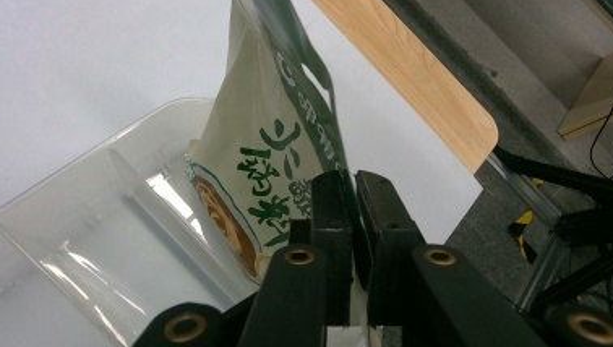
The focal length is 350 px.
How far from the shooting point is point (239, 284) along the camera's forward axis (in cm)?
21.8

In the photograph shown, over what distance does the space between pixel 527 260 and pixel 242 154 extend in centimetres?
119.0

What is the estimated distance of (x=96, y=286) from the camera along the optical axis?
7.77 inches

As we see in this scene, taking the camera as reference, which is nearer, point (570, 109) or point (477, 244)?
point (477, 244)

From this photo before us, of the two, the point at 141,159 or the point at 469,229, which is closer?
the point at 141,159

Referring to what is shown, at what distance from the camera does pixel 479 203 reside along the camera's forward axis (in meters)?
1.080

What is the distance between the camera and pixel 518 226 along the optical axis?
1082 mm

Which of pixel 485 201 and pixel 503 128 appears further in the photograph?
pixel 503 128

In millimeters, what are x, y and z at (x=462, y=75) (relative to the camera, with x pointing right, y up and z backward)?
(544, 341, -1207)

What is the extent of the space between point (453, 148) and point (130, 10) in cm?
28.8

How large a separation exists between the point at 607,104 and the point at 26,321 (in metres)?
1.505

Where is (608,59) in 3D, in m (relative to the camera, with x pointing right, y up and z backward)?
(1.249, 0.473, -1.412)

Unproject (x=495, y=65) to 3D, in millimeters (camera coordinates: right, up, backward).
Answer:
(692, 395, -1268)

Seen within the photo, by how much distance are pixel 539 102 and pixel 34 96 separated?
148.9 cm

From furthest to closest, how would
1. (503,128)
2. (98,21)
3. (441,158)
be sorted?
(503,128) > (441,158) > (98,21)

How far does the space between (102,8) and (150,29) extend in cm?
3.3

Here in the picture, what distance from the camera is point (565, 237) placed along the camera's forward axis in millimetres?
1091

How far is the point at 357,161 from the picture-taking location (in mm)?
270

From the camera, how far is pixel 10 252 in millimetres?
188

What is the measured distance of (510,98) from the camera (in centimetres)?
124.0

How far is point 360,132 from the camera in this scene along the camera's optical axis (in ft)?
0.917

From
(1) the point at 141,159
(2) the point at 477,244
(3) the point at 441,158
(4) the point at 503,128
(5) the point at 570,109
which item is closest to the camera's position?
(1) the point at 141,159

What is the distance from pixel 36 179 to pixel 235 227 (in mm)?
126
